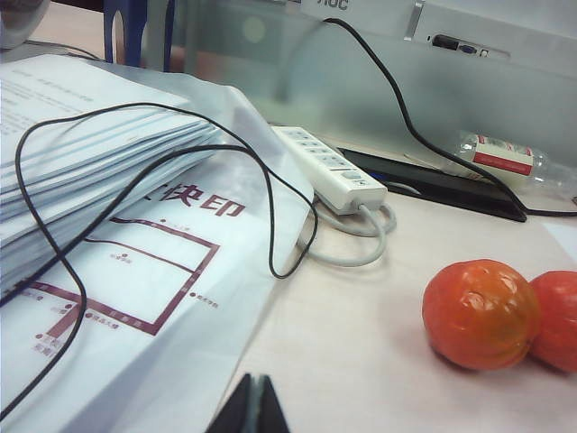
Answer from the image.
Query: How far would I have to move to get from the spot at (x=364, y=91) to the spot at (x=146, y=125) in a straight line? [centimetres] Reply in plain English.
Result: 37.4 cm or so.
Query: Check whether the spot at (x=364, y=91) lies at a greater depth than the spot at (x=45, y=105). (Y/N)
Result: Y
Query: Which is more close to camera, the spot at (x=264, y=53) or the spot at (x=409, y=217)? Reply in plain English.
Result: Going with the spot at (x=409, y=217).
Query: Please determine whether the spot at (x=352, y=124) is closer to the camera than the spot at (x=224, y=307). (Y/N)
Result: N
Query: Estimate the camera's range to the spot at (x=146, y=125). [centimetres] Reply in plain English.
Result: Its depth is about 35.8 cm.
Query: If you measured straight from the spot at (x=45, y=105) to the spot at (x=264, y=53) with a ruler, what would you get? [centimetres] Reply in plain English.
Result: It's about 34.4 cm.
